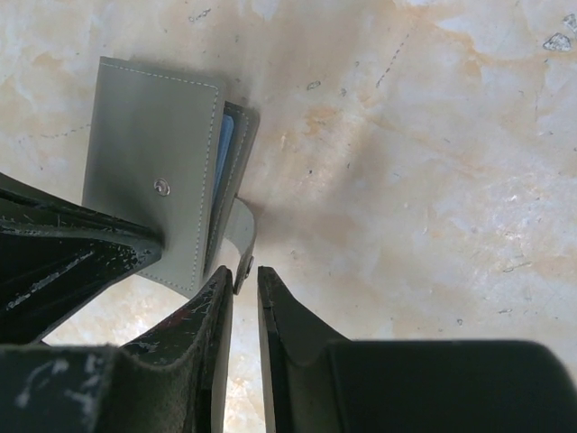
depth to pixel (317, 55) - 164 millimetres
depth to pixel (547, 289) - 160 millimetres
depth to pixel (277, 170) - 180 millimetres
